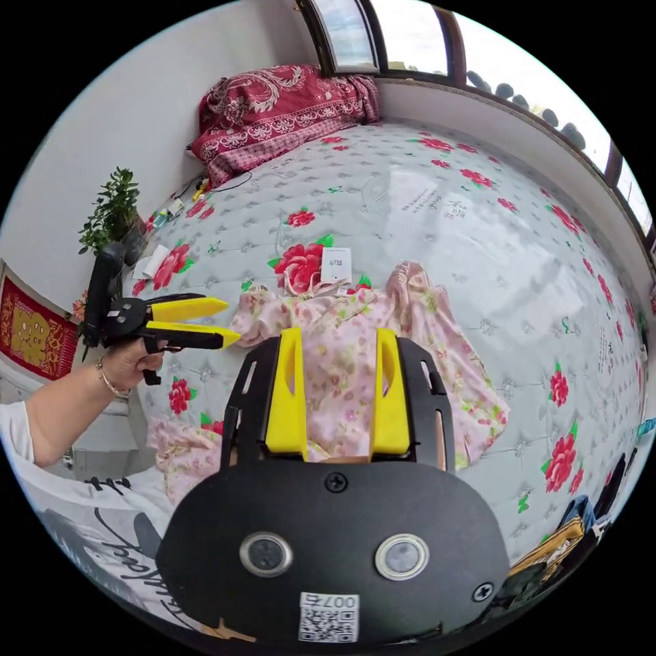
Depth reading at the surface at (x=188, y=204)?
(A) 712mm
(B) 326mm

A

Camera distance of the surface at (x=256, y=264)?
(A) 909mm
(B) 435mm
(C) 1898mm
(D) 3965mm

B

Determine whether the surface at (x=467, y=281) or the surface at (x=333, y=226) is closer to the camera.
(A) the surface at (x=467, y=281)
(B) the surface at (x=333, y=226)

A

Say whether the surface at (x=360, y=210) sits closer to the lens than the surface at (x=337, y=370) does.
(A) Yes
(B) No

B

